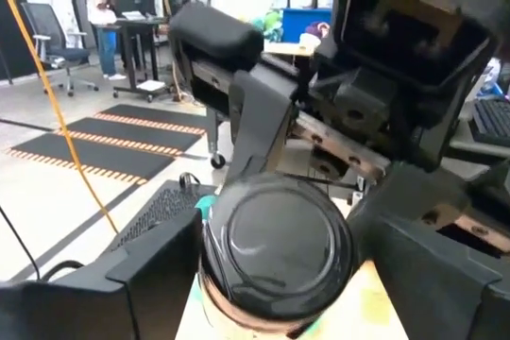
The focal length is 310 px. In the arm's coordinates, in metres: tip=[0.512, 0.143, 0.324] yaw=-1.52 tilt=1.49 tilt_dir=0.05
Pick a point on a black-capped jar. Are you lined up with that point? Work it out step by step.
Black-capped jar: at (275, 272)
Going straight down, the gripper lands at: (283, 226)
Gap right in the picture: about -0.005 m
Gap up in the picture: about -0.028 m
Picture right, in the arm's axes = (cos(yaw), sin(yaw)) = (cos(-1.52), sin(-1.52)) = (0.051, -0.999)
Picture up, in the arm's axes = (-sin(yaw), cos(yaw)) = (0.999, 0.051)
Move = gap right * picture right + gap up * picture up = -0.005 * (0.051, -0.999) + (-0.028) * (0.999, 0.051) = (-0.028, 0.004) m
New position = tip + move = (0.512, 0.143) + (-0.028, 0.004) = (0.484, 0.147) m
Distance to move = sqrt((-0.028)^2 + 0.004^2) = 0.028 m
Lined up (within 0.02 m)? 0.028 >= 0.02, so no
